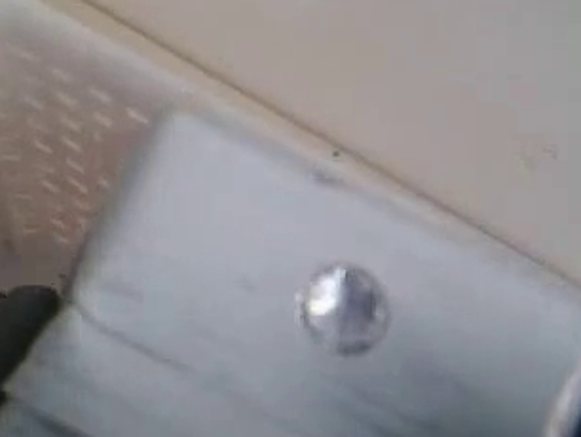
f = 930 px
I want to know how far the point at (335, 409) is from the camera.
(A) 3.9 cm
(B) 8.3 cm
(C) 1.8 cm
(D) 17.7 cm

B

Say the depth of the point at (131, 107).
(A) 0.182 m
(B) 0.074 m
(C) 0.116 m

A

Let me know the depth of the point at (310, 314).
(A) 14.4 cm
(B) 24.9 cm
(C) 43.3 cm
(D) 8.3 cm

D

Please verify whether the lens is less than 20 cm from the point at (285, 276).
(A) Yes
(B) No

A

